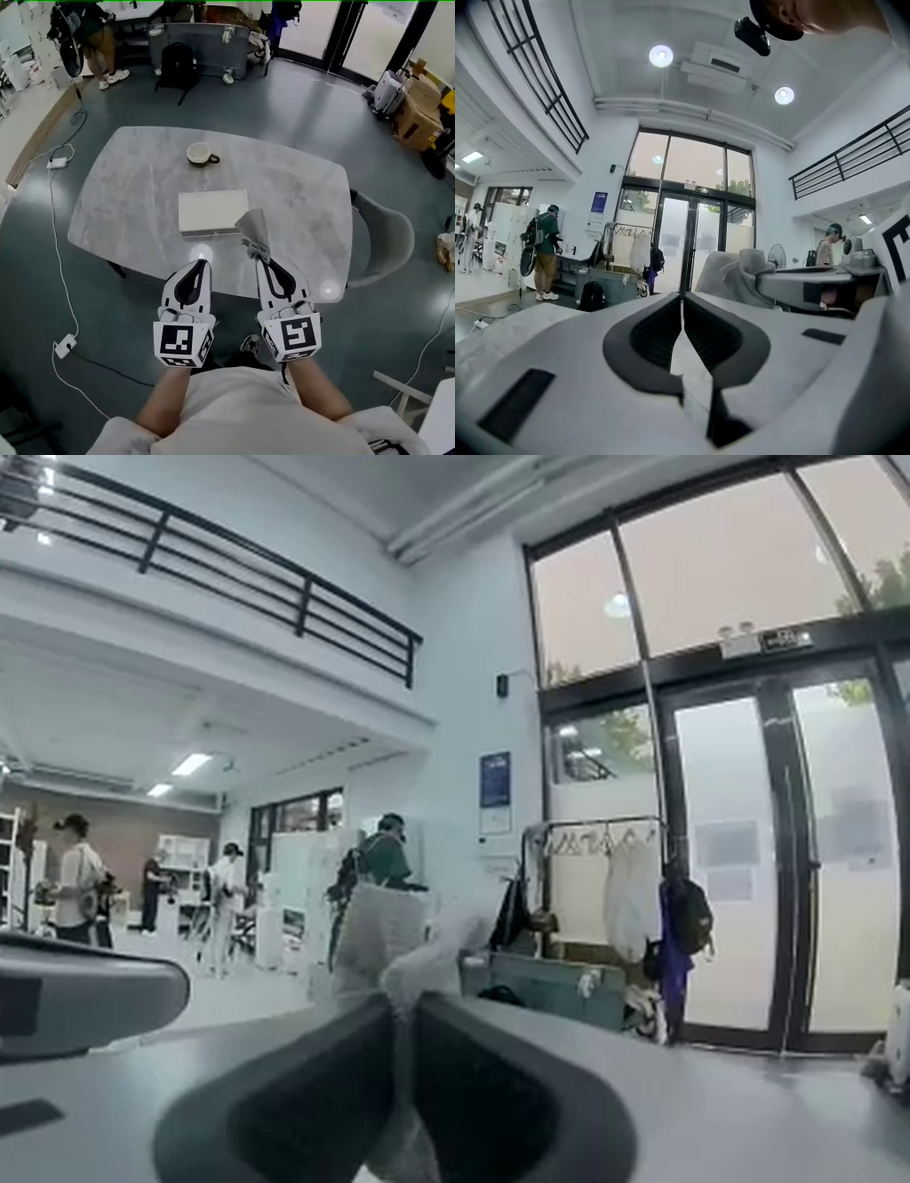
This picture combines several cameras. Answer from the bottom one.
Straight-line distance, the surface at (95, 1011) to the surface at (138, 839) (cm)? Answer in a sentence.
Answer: The segment joining the surface at (95, 1011) and the surface at (138, 839) has a length of 692.0 centimetres.
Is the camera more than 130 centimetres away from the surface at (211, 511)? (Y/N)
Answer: Y
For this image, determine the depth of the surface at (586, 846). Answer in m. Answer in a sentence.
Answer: Along the camera's viewing axis, the surface at (586, 846) is 2.625 metres out.
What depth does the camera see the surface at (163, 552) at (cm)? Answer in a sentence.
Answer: From the viewpoint of this photo, the surface at (163, 552) is 191.4 centimetres away.
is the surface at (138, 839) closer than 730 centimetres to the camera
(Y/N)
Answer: Y
